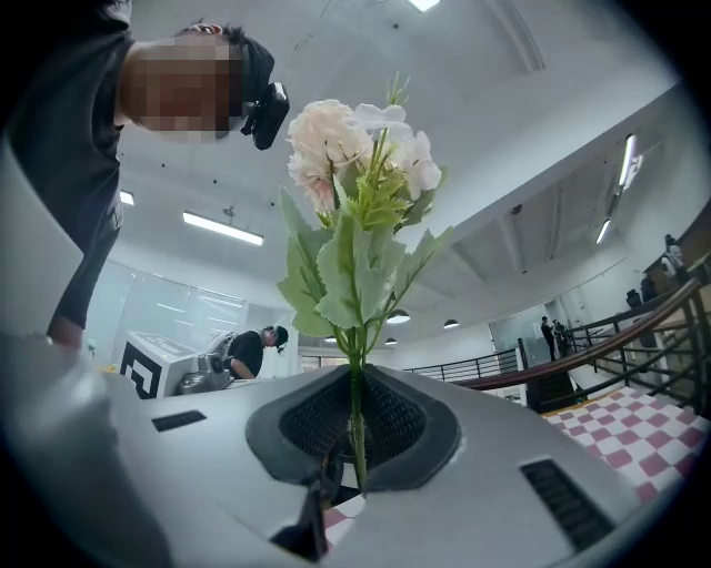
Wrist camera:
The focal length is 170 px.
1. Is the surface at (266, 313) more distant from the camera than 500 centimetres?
No.
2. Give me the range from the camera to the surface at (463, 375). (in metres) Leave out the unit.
4.794
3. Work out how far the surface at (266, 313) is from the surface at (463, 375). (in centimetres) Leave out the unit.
645.8
